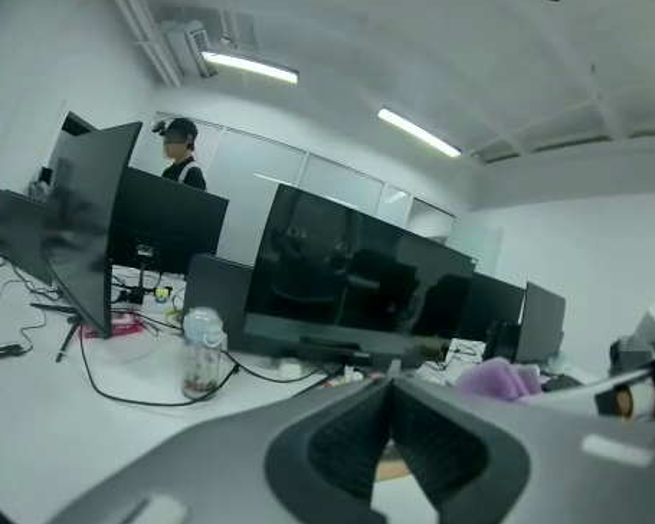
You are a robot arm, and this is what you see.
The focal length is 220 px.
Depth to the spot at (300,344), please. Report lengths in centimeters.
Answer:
52.9 centimeters.
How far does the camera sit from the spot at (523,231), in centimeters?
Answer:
222.9 centimeters.
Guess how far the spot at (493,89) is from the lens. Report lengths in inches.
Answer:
69.2 inches.
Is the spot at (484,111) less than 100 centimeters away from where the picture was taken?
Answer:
No.
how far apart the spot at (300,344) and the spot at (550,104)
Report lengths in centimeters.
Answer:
352.9 centimeters.
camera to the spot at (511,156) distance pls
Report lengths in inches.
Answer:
106.7 inches.
